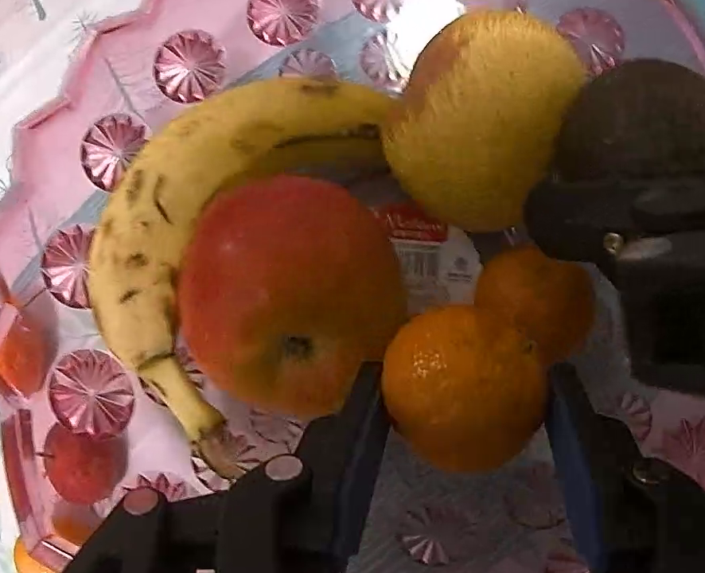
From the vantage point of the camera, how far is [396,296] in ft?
0.44

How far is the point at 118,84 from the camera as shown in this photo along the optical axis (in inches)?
6.16

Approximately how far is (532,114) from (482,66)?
0.062 ft

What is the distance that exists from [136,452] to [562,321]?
0.442 feet

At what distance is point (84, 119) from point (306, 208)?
0.321ft

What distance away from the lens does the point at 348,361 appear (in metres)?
0.13

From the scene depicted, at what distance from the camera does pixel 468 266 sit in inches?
6.85

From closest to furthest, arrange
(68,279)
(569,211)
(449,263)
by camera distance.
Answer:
(569,211) < (68,279) < (449,263)

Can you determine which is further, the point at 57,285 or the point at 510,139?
the point at 57,285

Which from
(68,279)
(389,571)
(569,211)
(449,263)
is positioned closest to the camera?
(569,211)

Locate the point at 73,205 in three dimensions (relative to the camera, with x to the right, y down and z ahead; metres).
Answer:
(-0.099, -0.025, 0.150)

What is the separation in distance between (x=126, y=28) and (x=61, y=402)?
5.09 inches

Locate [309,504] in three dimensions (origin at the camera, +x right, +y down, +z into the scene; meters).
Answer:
(-0.009, 0.037, 0.077)

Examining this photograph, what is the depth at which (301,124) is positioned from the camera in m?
0.16

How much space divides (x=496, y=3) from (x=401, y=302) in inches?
5.04

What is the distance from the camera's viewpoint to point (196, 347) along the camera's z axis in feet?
0.43

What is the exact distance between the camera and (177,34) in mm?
163

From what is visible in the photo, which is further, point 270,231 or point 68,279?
point 68,279

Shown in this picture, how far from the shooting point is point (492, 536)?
12.5cm

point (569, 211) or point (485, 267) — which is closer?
point (569, 211)

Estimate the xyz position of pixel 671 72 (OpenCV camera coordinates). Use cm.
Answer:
(7.9, -5.5, 9.6)

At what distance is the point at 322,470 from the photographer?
0.277ft

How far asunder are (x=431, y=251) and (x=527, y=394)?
8.6 centimetres
